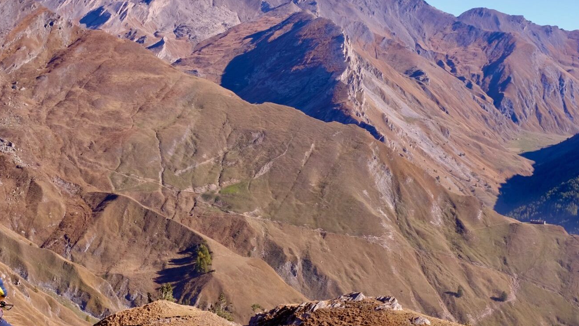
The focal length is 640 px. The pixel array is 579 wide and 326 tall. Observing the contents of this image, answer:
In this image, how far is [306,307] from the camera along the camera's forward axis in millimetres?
46437

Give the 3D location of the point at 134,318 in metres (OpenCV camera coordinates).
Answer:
(-12.56, 12.58, 51.09)

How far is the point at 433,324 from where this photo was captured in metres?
44.9

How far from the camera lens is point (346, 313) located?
4558 centimetres

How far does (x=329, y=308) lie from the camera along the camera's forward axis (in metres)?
46.7

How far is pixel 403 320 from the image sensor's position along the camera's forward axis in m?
44.5

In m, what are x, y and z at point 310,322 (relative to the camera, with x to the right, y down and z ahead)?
(1.48, 11.12, 43.99)

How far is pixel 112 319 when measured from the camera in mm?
50830

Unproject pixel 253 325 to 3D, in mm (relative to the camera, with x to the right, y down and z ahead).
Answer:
(-2624, 11911, 46309)

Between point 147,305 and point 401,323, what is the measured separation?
74.2 feet

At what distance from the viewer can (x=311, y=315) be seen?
45.1 m

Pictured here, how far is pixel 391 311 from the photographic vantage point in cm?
4588

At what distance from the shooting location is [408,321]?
145 feet
